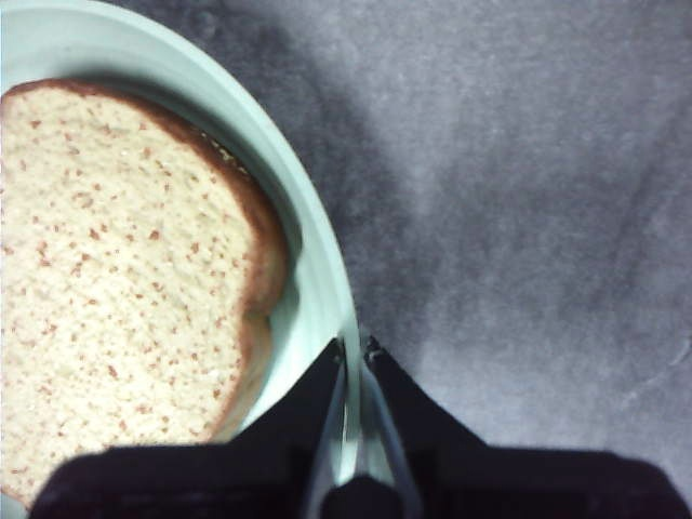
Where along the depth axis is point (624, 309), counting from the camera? 5.0 inches
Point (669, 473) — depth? 5.0 inches
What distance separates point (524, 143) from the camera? 5.0 inches
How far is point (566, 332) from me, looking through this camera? 5.2 inches
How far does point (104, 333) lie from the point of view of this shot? 5.8 inches
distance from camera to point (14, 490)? 6.5 inches
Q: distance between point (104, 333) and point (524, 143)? 5.2 inches
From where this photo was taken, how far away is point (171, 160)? 5.3 inches
